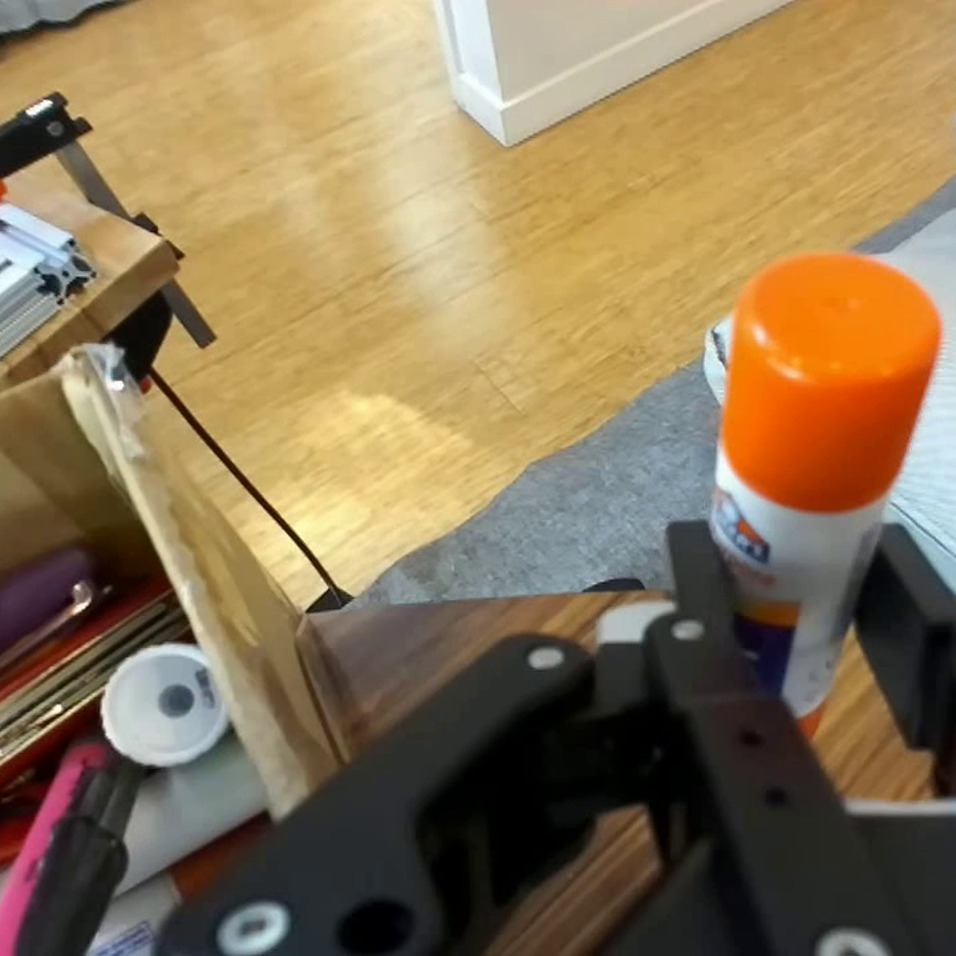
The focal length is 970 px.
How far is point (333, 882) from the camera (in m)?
0.084
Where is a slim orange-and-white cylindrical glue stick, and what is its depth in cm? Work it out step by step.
Location: (814, 470)
Edge pixels: (717, 452), (885, 507)
Span in pixels = sqrt((885 - 717)^2 + (507 - 452)^2) = 177 px
Real span ≈ 2.6 cm
Distance = focal length * real span / span in pixels = 970 * 2.6 / 177 = 14.2 cm
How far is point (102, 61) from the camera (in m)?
2.165
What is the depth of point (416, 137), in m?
1.950
